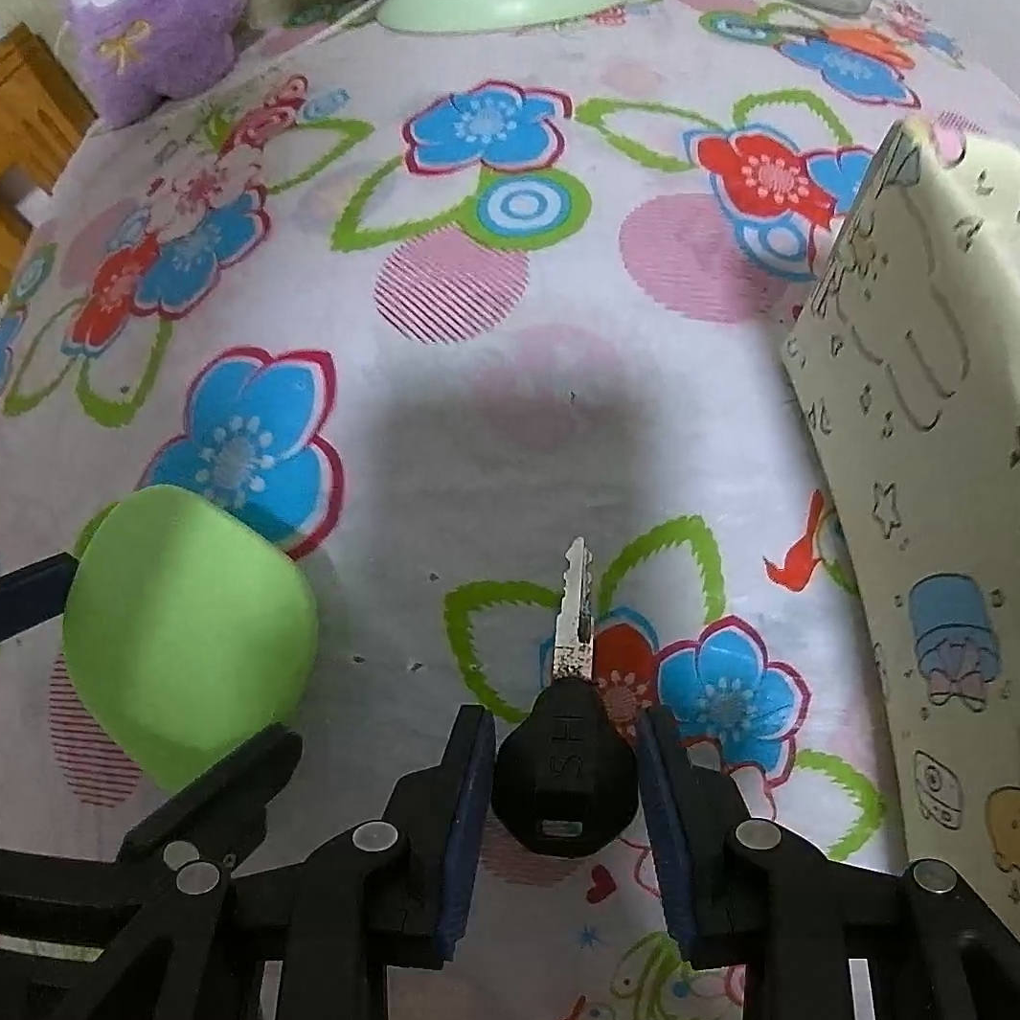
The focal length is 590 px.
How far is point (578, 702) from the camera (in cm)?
12.5
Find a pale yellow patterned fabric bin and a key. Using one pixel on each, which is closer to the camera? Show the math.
Pale yellow patterned fabric bin: pixel (986, 518), depth ≈ 8.4 cm
Key: pixel (565, 773), depth ≈ 11.6 cm
Depths: 8.4 < 11.6
Closer: pale yellow patterned fabric bin
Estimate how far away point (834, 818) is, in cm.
14.0
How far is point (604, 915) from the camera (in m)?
0.137
